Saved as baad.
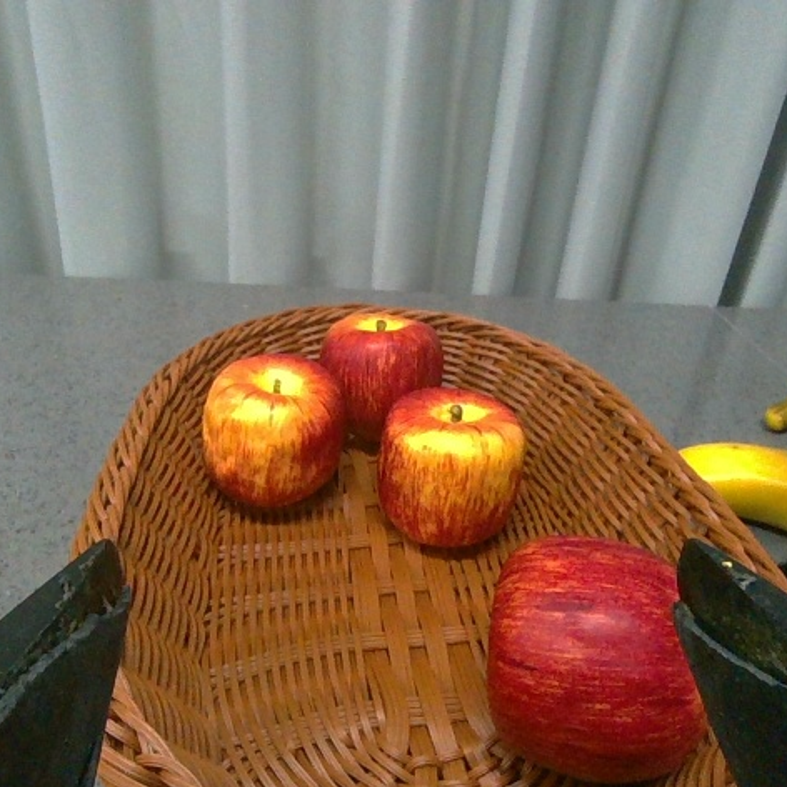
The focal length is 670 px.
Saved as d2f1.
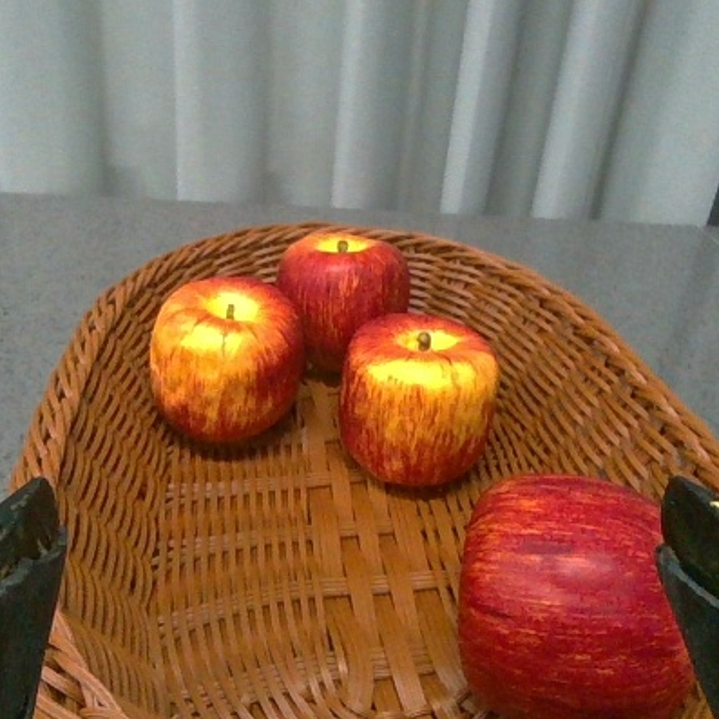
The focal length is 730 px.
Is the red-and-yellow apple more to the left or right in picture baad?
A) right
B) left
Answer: B
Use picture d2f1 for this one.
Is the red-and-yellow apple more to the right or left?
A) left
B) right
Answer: A
